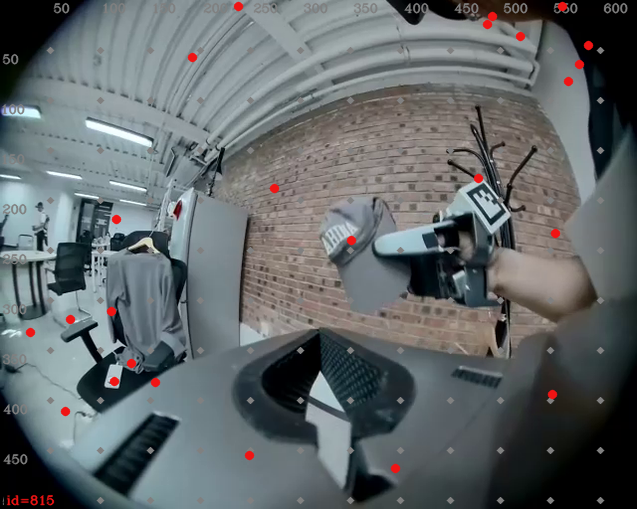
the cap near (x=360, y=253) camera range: 19 cm
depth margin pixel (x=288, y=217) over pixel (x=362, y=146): 27 cm
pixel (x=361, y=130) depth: 89 cm
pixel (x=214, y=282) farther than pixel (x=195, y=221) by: 18 cm
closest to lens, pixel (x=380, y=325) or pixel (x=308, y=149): pixel (x=380, y=325)
